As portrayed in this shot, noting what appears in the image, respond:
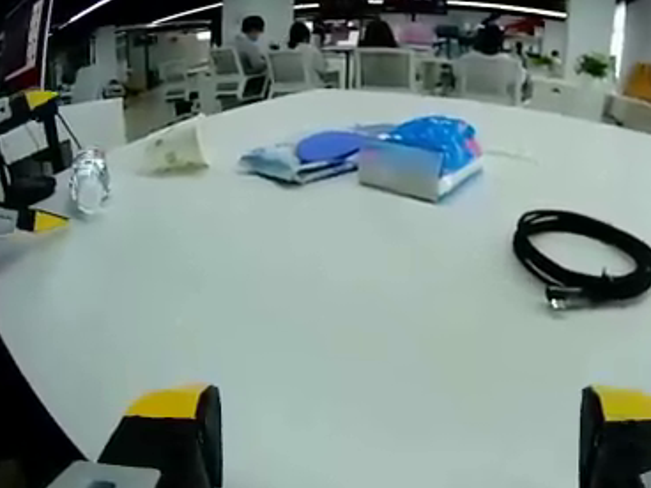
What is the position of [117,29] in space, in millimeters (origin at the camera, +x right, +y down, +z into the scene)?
(-3593, -3380, 4741)

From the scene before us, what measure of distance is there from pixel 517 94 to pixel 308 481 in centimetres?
353.5

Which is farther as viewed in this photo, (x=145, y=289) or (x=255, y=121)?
(x=255, y=121)

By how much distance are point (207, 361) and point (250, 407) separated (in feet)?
0.141

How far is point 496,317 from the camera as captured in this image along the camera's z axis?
216mm

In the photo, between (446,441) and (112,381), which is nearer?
(446,441)

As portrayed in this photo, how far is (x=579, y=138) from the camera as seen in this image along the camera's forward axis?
659 millimetres

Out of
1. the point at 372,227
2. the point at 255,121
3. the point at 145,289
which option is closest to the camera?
the point at 145,289

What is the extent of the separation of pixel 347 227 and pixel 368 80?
133.57 inches

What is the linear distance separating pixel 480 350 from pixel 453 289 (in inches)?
2.35

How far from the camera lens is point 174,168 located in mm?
506

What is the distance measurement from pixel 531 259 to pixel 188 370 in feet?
0.803

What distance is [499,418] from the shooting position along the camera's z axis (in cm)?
15.2

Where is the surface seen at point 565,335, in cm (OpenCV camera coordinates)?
(14.4, 5.8, 19.2)

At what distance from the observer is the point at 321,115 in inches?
31.57

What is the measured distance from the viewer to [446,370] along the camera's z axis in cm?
18.4

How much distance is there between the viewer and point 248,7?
16.231ft

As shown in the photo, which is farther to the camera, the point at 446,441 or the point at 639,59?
the point at 639,59

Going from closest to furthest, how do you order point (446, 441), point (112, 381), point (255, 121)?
point (446, 441) → point (112, 381) → point (255, 121)

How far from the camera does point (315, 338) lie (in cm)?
21.3

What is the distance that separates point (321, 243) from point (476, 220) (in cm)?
14.8

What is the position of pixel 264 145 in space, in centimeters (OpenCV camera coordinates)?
(-10.2, -15.8, 59.5)

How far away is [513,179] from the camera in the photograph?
1.405 ft
